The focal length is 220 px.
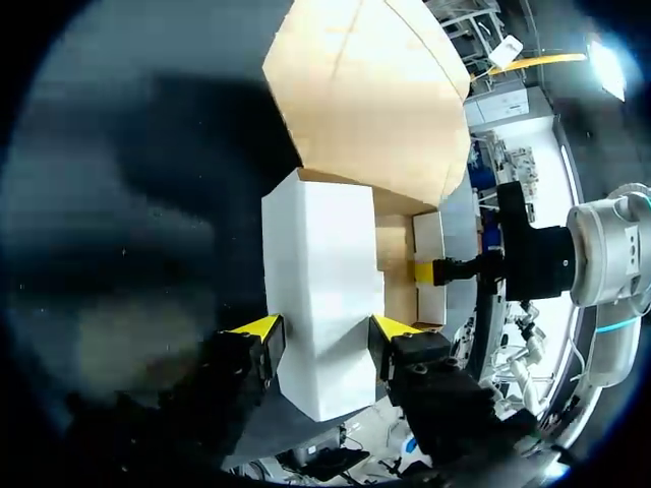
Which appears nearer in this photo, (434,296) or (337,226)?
(337,226)

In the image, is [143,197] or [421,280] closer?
[143,197]

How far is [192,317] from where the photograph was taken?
9.6 centimetres

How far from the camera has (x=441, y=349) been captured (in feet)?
0.215

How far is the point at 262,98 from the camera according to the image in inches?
5.28

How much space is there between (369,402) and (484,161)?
481.3 cm

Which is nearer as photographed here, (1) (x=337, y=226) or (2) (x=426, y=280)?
(1) (x=337, y=226)

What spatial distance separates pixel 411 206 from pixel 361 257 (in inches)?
4.91

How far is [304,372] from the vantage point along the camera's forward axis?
0.316 ft

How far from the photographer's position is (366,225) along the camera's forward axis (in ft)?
0.368

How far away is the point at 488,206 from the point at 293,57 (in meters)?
4.524

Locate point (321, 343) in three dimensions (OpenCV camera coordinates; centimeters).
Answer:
(-0.3, 5.1, 9.5)

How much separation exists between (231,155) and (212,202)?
0.111 feet

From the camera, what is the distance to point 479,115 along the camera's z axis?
9.277 feet

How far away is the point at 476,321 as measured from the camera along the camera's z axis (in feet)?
3.098

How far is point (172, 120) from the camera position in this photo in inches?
3.61

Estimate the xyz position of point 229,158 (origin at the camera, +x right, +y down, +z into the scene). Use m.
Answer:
(-0.061, -0.050, 0.118)

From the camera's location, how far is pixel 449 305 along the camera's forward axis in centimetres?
33.0

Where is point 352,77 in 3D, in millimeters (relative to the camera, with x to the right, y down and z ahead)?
(14, -88, 93)

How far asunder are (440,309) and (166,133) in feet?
0.968

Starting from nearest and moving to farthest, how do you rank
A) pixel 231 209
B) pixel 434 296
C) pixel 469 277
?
pixel 231 209
pixel 469 277
pixel 434 296

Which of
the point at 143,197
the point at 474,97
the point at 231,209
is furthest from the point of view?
the point at 474,97

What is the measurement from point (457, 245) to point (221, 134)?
428 mm
